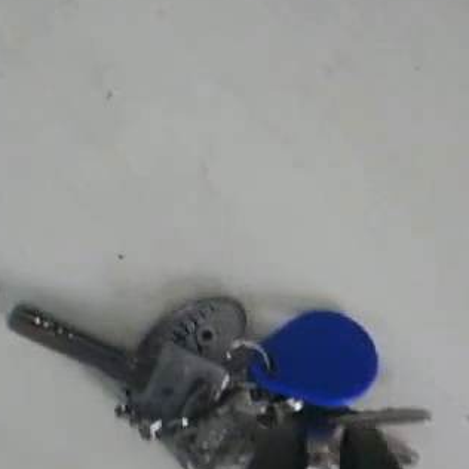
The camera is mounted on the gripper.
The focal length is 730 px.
From this vantage point, how far off is the blue tag @ (x=325, y=361)? Say it as you would aloud.
Nine inches.
Could you tell me whether the blue tag @ (x=325, y=361) would fit into a gap 0.64 inches wide? Reply YES or NO.
NO.
